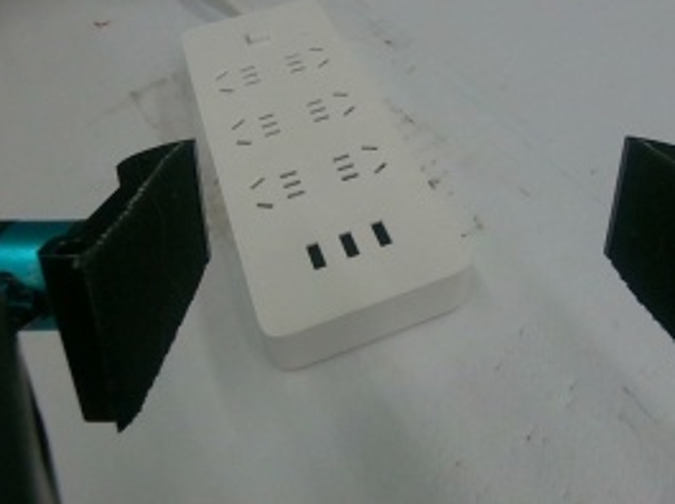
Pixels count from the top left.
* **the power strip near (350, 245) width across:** 83 millimetres.
